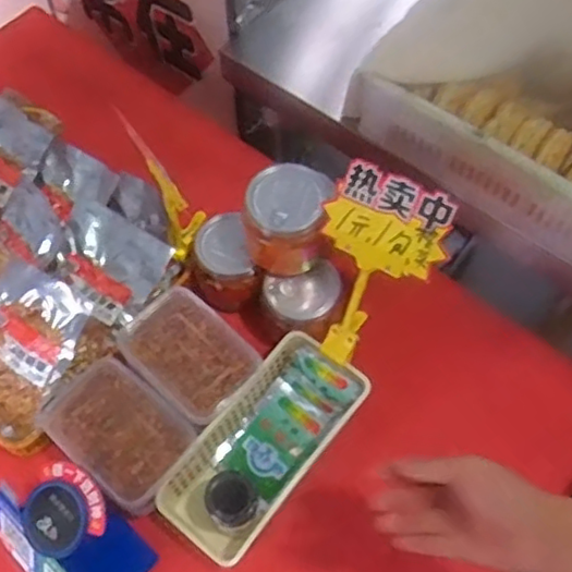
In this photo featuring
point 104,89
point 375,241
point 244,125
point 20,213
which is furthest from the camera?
point 244,125

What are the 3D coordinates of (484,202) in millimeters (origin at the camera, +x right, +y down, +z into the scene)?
(270, -114, 957)

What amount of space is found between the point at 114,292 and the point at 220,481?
299 mm

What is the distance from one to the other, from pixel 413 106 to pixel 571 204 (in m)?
0.231

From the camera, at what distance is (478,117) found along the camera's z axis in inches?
36.72

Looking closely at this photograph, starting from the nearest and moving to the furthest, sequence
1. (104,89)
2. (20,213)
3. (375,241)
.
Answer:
(375,241) → (20,213) → (104,89)

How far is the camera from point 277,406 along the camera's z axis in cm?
88.7

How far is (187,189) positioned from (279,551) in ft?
2.043

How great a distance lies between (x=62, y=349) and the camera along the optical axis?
0.846 m

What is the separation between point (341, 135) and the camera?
1.042m

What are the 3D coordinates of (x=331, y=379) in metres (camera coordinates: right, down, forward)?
(0.057, 0.116, 0.864)

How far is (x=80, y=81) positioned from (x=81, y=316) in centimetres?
48.3

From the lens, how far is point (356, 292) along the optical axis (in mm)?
824

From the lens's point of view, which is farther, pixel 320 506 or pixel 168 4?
pixel 168 4

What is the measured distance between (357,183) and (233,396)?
0.307 metres

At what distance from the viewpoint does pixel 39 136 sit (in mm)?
1021

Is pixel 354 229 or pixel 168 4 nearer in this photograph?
pixel 354 229

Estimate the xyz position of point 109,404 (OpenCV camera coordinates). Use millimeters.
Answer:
(-212, 143, 833)

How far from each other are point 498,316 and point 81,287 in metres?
0.570

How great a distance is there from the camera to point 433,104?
906mm

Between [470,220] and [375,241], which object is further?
[470,220]

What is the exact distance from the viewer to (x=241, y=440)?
0.878 meters

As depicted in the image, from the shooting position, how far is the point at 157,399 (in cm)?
83.8
